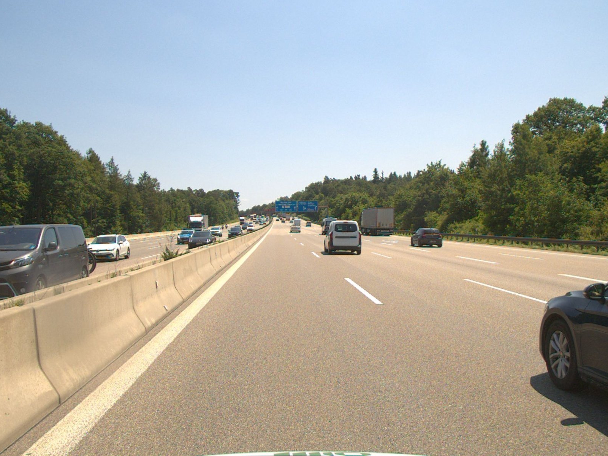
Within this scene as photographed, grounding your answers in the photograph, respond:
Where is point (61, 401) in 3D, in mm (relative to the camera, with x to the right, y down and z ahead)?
(-2035, 1390, 5117)

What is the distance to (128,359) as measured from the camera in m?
6.97

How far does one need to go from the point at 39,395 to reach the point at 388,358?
392 cm

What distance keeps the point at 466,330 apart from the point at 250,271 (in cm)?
1180

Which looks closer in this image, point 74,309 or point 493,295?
point 74,309

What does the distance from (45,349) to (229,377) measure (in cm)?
180

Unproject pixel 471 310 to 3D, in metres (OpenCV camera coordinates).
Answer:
(3.08, 1.45, 11.35)

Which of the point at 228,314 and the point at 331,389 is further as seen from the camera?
the point at 228,314

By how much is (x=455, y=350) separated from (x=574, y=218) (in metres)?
51.2

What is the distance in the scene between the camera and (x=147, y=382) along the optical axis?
595cm

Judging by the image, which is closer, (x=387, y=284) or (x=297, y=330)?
(x=297, y=330)

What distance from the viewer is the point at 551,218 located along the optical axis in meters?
56.1

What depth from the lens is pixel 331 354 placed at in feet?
24.4

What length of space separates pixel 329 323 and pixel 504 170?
6336cm

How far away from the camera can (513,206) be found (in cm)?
6674

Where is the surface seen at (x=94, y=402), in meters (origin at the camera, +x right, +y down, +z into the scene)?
(-1.81, 1.43, 5.24)

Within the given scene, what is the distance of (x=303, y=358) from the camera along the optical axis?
23.4ft

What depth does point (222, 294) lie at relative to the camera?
13648 millimetres

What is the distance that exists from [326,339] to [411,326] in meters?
1.73

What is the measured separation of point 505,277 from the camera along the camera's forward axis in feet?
61.5

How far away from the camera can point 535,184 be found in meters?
62.4

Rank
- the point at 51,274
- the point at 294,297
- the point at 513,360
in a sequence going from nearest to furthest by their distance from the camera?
the point at 513,360, the point at 294,297, the point at 51,274

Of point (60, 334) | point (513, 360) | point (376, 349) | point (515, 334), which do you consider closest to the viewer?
point (60, 334)
